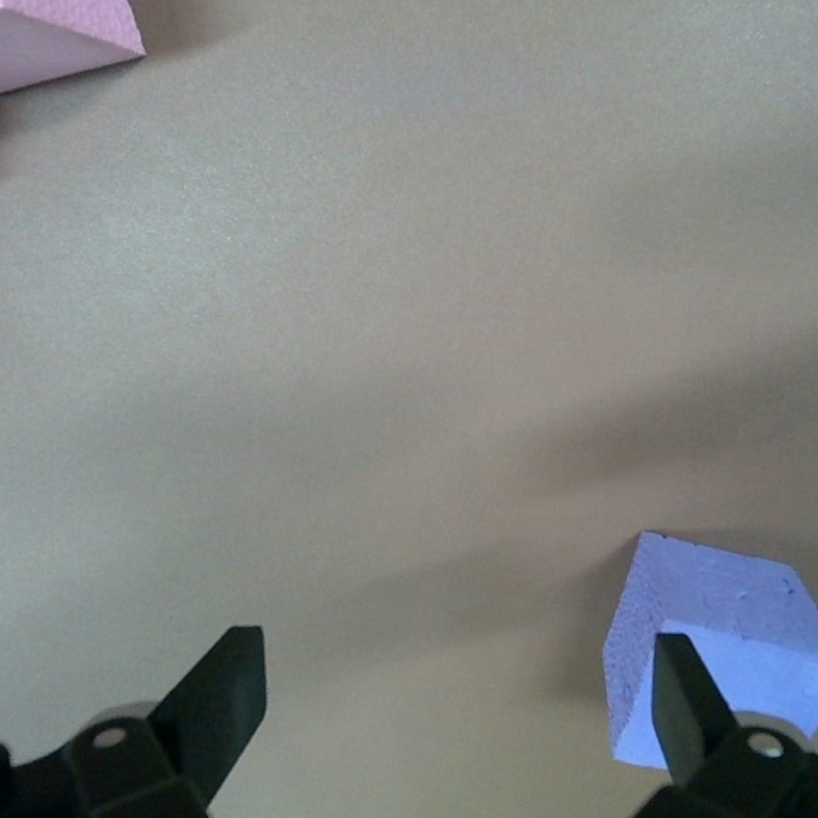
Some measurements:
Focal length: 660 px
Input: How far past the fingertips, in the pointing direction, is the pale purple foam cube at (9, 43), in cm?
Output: About 3.5 cm.
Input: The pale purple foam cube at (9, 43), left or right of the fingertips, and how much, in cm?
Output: Left: 12.8 cm.
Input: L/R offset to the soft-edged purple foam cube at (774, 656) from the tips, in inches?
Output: Right: 3.8 in.
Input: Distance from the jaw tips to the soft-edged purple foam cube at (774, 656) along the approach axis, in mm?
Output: About 43 mm.
